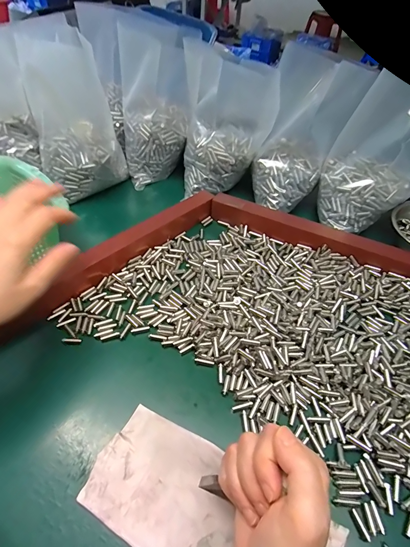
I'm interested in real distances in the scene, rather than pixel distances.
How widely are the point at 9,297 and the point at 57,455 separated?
0.145 meters

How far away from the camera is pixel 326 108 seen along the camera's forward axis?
39.9 cm

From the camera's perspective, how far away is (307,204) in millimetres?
552

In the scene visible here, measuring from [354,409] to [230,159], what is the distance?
0.381 m

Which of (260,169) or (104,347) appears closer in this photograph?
(104,347)

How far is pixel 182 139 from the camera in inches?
20.39

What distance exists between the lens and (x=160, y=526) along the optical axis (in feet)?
0.770

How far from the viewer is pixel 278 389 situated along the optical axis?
12.16 inches

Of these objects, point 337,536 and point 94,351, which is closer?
point 337,536

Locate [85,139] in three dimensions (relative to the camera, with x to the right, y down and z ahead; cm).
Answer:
(-18.9, -21.2, 48.3)

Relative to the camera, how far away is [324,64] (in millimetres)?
398

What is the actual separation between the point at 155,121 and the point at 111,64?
0.390ft

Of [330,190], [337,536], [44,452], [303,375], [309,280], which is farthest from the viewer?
[330,190]

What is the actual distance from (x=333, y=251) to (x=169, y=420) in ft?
1.017

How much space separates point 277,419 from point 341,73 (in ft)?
1.326

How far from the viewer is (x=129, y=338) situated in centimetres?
34.5

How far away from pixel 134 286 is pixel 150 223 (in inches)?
3.77

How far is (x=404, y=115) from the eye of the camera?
1.271ft

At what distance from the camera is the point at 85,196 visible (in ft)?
1.669

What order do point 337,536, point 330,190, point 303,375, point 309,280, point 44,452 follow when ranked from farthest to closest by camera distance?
point 330,190 > point 309,280 > point 303,375 > point 44,452 > point 337,536

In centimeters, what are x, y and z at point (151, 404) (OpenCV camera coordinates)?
(-5.3, 12.8, 29.8)

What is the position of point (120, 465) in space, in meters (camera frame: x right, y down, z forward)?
(-0.072, 0.164, 0.259)

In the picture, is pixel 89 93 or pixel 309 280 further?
pixel 89 93
